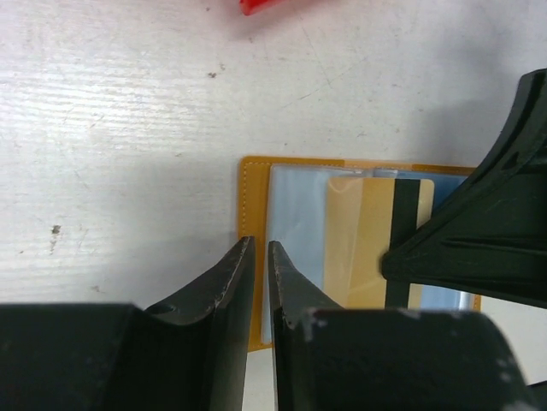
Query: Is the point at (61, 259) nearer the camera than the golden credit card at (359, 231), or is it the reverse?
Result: the point at (61, 259)
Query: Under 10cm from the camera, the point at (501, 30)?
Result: no
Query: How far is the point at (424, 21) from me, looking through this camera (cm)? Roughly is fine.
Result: approx. 19cm
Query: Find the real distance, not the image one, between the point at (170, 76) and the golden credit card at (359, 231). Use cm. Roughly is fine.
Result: approx. 12cm
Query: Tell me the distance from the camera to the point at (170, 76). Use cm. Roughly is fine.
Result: approx. 15cm
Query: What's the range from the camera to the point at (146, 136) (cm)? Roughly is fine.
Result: approx. 15cm
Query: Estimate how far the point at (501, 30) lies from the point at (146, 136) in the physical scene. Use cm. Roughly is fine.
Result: approx. 22cm
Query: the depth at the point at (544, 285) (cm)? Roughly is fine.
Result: approx. 15cm
